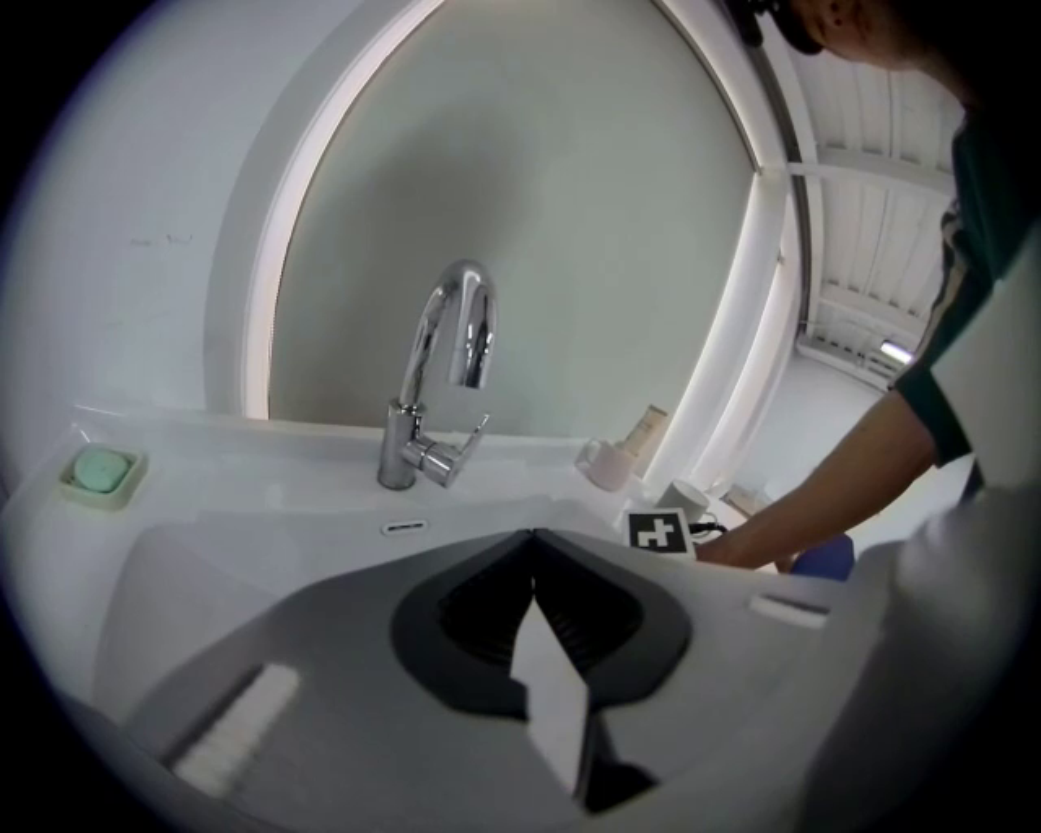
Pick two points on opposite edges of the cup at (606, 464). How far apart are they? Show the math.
Physical size ≈ 11.6 cm
Edges: (581, 452), (629, 476)
Size in the image = √((629 - 581)² + (476 - 452)²) = 54 px
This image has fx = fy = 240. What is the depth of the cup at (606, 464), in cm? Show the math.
Distance from the camera = focal length · physical size / size in the image = 240 · 11.6 / 54 = 51.6 cm
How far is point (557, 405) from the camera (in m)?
0.679
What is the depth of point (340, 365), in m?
0.359
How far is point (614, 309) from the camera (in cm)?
64.8
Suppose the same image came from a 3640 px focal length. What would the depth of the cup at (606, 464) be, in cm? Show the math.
Distance from the camera = focal length · physical size / size in the image = 3640 · 11.6 / 54 = 781.9 cm
